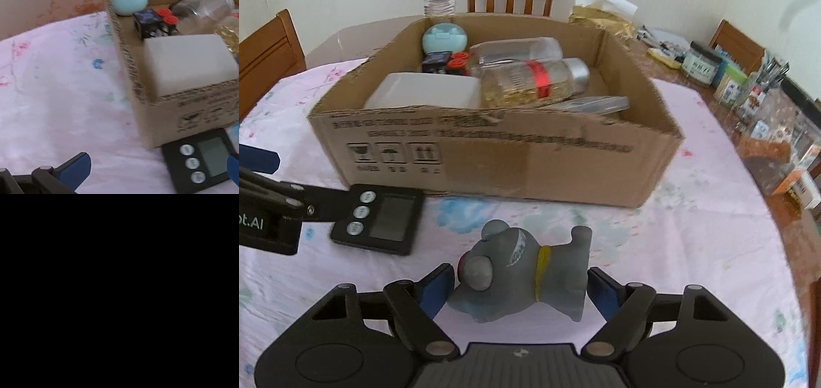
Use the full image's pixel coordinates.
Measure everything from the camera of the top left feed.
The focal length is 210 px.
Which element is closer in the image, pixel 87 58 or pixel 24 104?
pixel 24 104

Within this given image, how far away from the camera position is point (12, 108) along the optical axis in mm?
236

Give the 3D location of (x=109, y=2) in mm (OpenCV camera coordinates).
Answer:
(-15, -112, 232)

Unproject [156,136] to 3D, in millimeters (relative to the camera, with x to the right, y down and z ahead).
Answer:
(30, 32, 166)

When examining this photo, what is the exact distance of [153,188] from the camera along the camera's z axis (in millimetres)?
168

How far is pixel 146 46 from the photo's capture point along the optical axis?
0.196 meters

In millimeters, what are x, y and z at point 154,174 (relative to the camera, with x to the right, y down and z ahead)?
(29, 69, 176)

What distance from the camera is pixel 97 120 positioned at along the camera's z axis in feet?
0.706

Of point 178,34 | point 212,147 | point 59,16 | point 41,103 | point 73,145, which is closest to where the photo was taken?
point 212,147

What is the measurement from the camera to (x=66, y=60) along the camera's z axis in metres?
0.278

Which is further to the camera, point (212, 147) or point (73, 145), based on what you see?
point (73, 145)

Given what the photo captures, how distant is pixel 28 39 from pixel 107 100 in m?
0.199

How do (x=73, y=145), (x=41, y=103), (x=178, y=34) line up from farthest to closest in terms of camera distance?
(x=178, y=34) → (x=41, y=103) → (x=73, y=145)

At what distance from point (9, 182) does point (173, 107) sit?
10.8cm

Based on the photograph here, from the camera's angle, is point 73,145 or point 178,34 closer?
point 73,145

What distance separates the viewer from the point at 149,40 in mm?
196

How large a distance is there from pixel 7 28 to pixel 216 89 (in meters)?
0.412

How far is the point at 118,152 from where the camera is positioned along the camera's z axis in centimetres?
19.2

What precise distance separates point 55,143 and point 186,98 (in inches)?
5.43

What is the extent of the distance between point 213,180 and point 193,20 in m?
0.189

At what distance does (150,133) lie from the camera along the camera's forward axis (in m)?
0.161

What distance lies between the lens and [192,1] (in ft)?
0.774

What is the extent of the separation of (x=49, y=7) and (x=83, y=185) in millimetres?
371
